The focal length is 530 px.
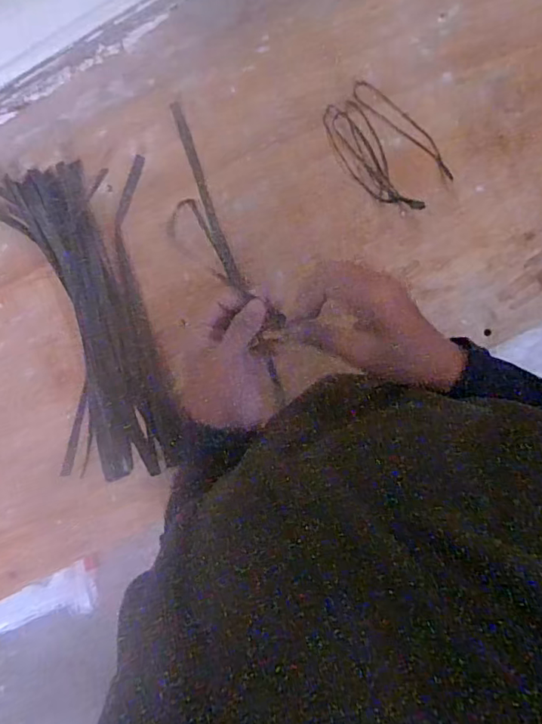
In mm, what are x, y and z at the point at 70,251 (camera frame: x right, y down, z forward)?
(-205, -113, 547)

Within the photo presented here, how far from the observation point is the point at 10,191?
56.3 centimetres

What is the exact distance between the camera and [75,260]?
1.794ft

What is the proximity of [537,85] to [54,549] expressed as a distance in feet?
2.309

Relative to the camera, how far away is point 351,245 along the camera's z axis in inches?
21.74

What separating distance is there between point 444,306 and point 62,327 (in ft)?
1.312

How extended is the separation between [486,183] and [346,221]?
147mm

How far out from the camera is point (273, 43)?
0.553 metres

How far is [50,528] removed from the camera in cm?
58.4

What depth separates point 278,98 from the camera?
0.555 metres

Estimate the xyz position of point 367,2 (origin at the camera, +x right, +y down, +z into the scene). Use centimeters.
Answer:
(9.8, -36.6, 54.5)

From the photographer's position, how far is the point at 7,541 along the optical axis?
1.925 feet

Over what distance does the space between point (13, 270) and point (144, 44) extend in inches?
10.92

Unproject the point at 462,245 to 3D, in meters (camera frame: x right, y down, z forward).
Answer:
(0.195, -0.118, 0.545)

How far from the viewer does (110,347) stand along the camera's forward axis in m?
0.554

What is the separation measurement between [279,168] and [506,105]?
23.9cm

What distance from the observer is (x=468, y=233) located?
545mm

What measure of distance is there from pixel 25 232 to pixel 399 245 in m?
0.393
